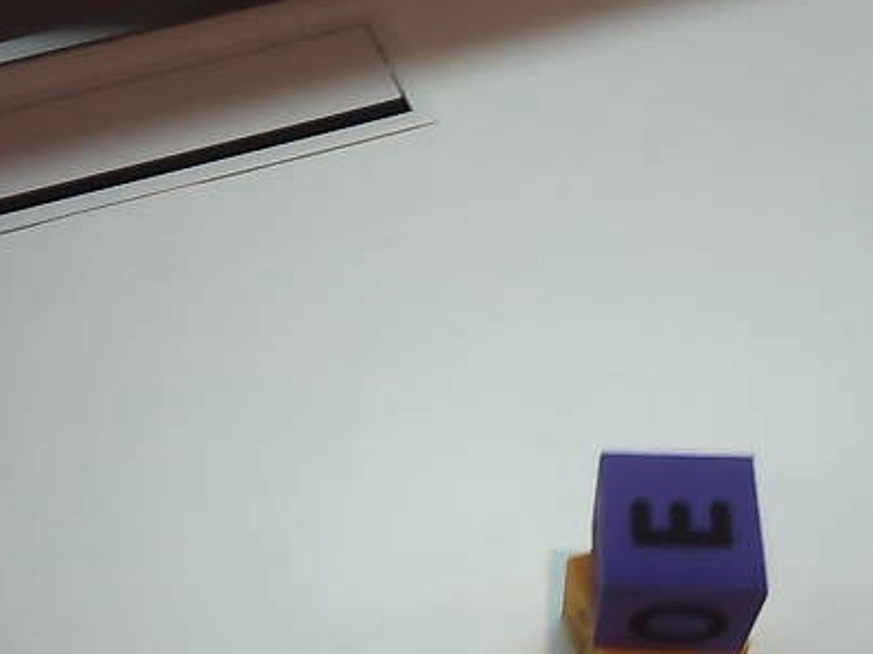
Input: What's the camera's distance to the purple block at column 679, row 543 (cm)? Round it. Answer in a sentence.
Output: The range from the camera to the purple block at column 679, row 543 is 31 centimetres.
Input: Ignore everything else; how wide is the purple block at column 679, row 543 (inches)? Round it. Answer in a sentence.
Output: The true width of the purple block at column 679, row 543 is 2 inches.
